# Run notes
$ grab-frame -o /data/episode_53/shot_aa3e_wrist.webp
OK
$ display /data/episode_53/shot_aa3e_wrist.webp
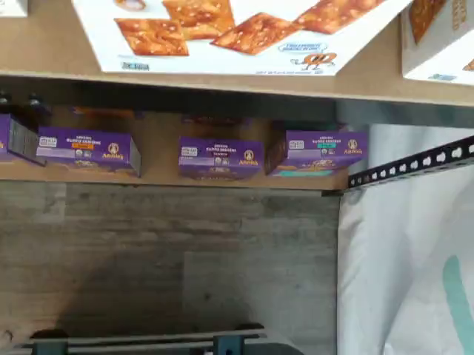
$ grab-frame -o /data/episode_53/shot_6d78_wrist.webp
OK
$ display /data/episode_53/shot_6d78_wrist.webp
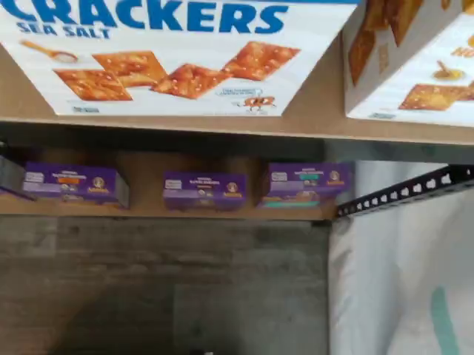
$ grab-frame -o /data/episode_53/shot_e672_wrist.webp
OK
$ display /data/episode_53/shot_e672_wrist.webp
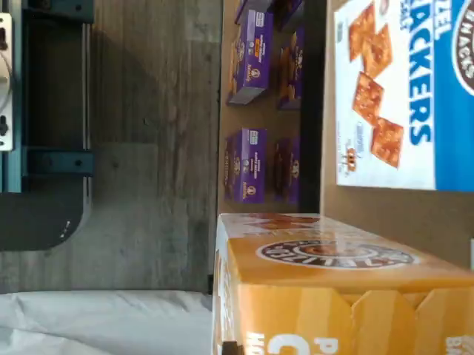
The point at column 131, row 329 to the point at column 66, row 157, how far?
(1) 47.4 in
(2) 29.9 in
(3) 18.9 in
(3) 18.9 in
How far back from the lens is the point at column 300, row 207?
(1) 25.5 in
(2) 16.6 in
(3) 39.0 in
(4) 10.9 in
(2) 16.6 in
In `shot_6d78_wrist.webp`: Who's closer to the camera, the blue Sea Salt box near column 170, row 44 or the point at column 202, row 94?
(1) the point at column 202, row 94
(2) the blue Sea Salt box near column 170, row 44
(2) the blue Sea Salt box near column 170, row 44
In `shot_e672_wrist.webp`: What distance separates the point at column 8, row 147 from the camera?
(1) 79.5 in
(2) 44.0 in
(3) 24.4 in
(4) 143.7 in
(3) 24.4 in
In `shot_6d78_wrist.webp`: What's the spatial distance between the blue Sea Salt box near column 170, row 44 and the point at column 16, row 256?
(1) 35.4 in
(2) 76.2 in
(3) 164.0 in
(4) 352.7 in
(1) 35.4 in
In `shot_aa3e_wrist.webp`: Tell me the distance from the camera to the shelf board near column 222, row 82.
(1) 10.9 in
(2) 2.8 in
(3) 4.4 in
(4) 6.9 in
(1) 10.9 in
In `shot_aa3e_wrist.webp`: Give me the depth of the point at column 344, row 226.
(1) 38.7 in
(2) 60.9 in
(1) 38.7 in
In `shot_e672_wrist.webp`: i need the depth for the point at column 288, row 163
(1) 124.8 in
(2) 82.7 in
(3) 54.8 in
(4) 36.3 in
(4) 36.3 in
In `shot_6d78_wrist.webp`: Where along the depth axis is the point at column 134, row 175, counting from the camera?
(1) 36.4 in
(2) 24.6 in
(1) 36.4 in
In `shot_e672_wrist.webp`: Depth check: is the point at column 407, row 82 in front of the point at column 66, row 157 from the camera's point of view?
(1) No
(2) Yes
(2) Yes
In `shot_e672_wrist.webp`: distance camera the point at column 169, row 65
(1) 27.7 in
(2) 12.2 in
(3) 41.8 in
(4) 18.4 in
(3) 41.8 in
